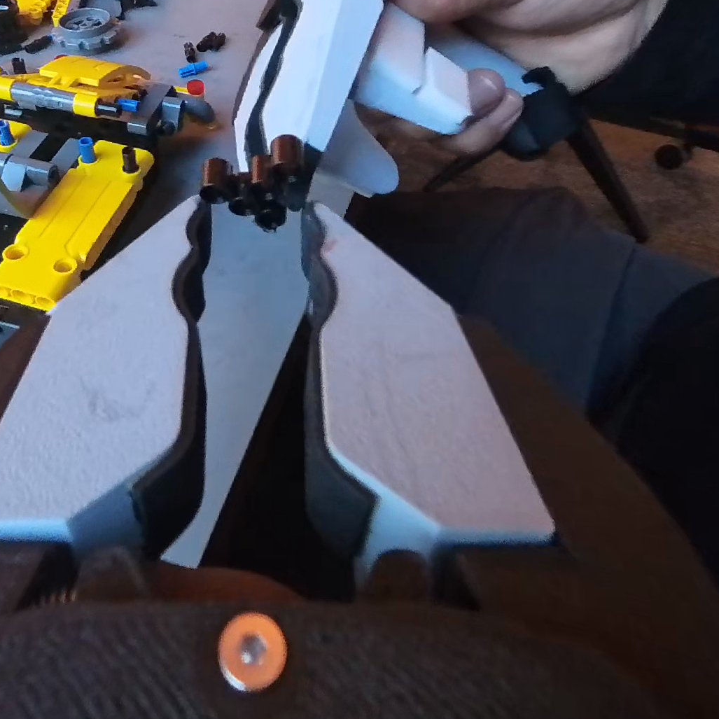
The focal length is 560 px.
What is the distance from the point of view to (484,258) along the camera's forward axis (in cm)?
34.6

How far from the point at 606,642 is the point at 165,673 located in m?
0.04

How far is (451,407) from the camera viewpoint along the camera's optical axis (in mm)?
84

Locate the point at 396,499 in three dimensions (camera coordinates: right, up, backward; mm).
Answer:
(3, -15, -72)

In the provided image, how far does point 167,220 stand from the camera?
11.1 cm

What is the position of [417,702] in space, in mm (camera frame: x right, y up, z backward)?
(4, -27, -54)

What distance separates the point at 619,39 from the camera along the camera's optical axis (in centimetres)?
21.3

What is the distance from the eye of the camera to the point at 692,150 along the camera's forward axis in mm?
1352

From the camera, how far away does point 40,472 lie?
6.7cm

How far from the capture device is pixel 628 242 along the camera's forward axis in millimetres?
362

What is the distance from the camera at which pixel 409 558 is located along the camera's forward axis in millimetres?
67

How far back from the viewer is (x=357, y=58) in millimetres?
134

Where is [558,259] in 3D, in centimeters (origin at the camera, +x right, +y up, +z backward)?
(11.0, 6.2, -34.4)
